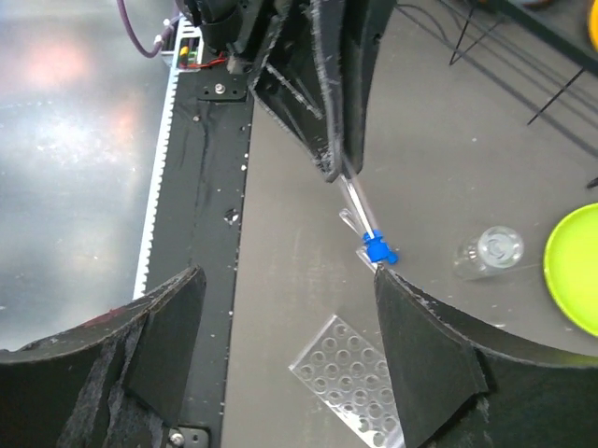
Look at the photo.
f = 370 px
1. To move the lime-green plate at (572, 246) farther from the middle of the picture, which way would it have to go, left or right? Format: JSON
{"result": "right"}
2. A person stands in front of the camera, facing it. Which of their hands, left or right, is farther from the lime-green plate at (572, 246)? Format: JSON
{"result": "right"}
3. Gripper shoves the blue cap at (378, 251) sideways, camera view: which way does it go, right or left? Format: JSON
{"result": "right"}
